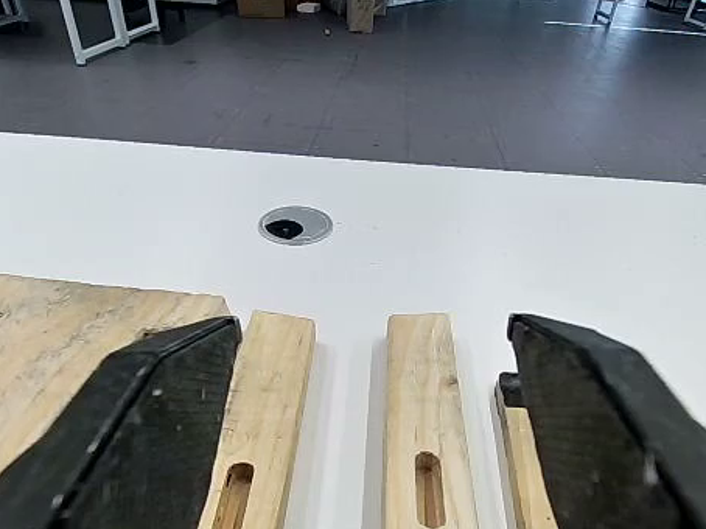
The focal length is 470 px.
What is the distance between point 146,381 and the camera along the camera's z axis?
0.068 m

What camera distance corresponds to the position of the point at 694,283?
0.331 metres

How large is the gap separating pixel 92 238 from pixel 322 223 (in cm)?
16.9

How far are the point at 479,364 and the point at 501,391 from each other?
0.027m

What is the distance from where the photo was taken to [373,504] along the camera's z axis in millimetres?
196

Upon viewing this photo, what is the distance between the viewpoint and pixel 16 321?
0.817 feet

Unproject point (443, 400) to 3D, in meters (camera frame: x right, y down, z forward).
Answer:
(0.044, 0.065, 0.220)

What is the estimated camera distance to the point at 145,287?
0.316 metres

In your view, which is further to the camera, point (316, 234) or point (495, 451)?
point (316, 234)

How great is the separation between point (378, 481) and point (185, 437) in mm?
150

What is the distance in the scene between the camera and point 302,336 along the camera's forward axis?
25.1 centimetres

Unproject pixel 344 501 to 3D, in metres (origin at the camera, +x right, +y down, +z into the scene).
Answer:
(-0.004, 0.102, 0.197)

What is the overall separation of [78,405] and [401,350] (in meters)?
0.193

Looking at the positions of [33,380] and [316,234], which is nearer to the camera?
[33,380]

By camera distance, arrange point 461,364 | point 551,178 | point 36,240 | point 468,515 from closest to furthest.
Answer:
point 468,515 < point 461,364 < point 36,240 < point 551,178

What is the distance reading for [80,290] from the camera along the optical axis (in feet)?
0.888

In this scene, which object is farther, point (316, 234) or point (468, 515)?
point (316, 234)

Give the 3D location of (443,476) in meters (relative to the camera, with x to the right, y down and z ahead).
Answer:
(0.038, 0.089, 0.189)

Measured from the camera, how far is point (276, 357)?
239mm

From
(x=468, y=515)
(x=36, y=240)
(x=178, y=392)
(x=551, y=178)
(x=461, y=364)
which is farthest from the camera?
(x=551, y=178)

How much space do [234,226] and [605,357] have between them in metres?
0.340

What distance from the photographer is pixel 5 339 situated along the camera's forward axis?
237 millimetres

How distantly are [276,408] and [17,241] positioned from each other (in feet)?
0.854
